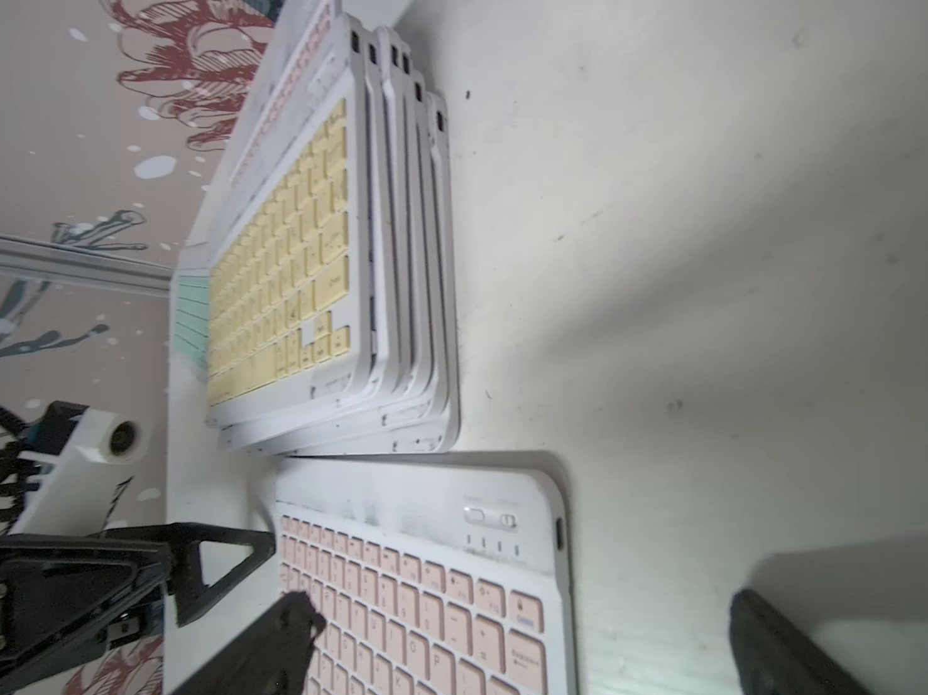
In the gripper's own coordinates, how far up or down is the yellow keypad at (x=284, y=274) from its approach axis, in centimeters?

3 cm up.

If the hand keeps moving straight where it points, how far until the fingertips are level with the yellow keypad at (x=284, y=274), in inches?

6 in.

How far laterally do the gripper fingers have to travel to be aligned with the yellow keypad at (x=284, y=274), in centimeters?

12 cm to the left.

